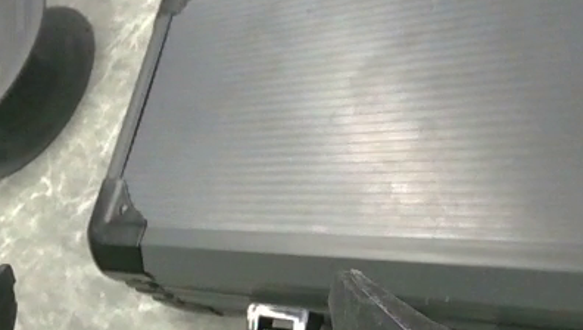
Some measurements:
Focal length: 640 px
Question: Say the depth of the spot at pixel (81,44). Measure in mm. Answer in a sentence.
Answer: The camera sees the spot at pixel (81,44) at a depth of 594 millimetres.

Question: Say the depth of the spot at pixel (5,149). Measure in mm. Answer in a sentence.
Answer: The camera sees the spot at pixel (5,149) at a depth of 574 millimetres.

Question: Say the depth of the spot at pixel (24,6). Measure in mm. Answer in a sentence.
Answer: The camera sees the spot at pixel (24,6) at a depth of 546 millimetres.

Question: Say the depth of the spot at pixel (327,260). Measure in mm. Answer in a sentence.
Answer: The camera sees the spot at pixel (327,260) at a depth of 270 millimetres.

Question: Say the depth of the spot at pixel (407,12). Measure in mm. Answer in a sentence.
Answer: The camera sees the spot at pixel (407,12) at a depth of 312 millimetres.

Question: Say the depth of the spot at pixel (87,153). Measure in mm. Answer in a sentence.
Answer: The camera sees the spot at pixel (87,153) at a depth of 523 millimetres.

